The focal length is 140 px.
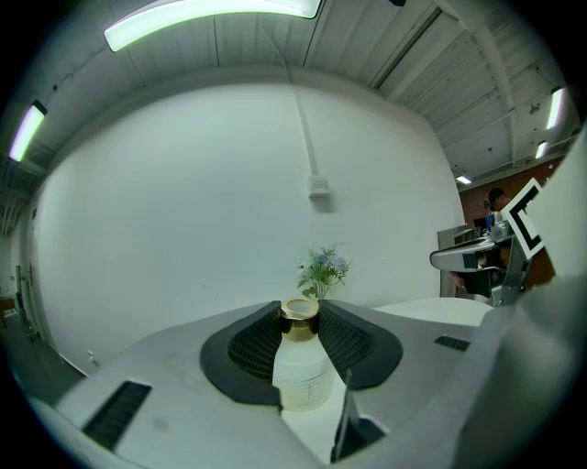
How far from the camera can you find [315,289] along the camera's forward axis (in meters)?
0.436

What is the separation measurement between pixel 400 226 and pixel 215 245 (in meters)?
0.919

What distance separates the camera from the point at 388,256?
63.4 centimetres

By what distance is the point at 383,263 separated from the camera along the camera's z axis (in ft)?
2.046

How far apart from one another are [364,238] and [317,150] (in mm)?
481

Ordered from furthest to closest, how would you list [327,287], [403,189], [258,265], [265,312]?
[403,189] → [258,265] → [327,287] → [265,312]

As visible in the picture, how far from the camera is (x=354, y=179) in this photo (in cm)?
63.7

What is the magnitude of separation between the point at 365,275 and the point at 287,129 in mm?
802

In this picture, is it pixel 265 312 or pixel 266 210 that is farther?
pixel 266 210

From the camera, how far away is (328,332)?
0.278ft

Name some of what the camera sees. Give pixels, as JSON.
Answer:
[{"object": "small clear bottle", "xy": [299, 365]}]

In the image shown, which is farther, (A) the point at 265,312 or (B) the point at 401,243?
(B) the point at 401,243

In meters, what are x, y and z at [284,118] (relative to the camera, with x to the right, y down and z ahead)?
(-0.057, -0.605, 0.597)

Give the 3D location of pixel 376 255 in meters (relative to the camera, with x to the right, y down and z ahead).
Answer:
(0.394, 0.102, 0.618)

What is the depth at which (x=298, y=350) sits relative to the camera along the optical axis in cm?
35.2

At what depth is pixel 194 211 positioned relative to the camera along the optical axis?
0.467 m

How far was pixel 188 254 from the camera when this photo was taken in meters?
0.446

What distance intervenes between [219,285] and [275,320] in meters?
0.472
